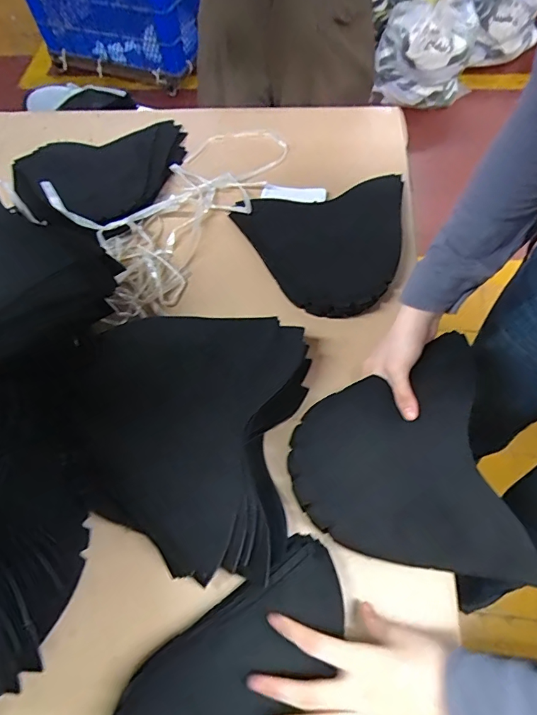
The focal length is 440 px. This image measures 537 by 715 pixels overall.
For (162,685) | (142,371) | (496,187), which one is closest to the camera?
(162,685)

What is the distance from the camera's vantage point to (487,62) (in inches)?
73.70

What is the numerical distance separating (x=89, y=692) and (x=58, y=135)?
2.765ft

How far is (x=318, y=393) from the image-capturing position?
0.55 m

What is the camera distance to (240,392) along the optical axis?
1.615ft

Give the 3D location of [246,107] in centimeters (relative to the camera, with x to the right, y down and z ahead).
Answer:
(-4.0, -45.3, 77.3)

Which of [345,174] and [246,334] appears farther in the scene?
[345,174]

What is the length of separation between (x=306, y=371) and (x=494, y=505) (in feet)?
0.80

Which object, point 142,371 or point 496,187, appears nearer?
point 496,187

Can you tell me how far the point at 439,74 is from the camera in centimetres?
172.2

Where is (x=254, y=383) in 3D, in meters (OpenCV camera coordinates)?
(-0.017, 0.029, 0.496)

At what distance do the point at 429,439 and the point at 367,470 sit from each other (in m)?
0.07

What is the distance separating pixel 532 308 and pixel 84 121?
0.78m

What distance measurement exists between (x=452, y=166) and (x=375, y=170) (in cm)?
158.0

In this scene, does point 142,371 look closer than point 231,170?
Yes

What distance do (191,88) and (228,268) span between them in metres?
1.85

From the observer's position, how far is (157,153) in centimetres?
72.5

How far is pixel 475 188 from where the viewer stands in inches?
17.23

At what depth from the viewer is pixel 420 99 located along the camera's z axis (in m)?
1.77

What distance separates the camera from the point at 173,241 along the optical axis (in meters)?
0.65

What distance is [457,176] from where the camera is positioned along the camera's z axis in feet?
6.58

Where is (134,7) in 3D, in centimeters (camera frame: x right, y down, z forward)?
(-58.3, -151.9, 183.0)

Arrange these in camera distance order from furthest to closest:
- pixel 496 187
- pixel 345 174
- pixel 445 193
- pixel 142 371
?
pixel 445 193
pixel 345 174
pixel 142 371
pixel 496 187
